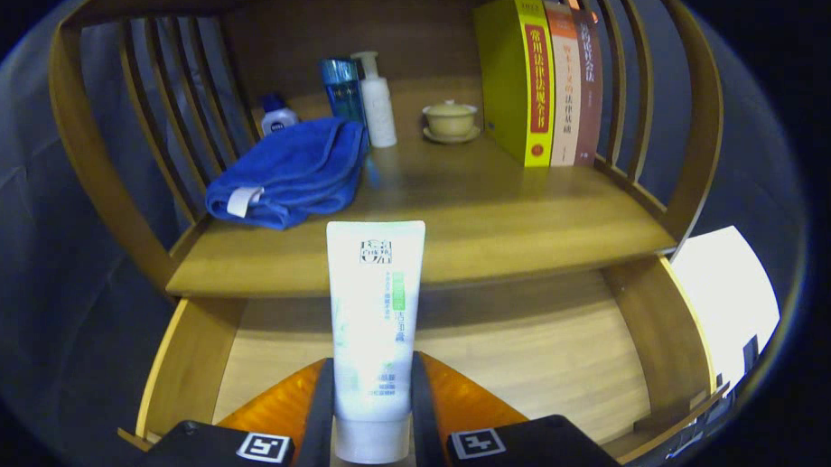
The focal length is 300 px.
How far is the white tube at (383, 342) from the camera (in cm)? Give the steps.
True size ≈ 3.5 cm
Edge pixels: (332, 342), (414, 342)
Apparent size = 414 - 332 = 82 px
Depth = focal length * true size / apparent size = 300 * 3.5 / 82 = 12.8 cm
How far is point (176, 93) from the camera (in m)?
0.28
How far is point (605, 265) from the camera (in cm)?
19.8
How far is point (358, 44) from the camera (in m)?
0.37
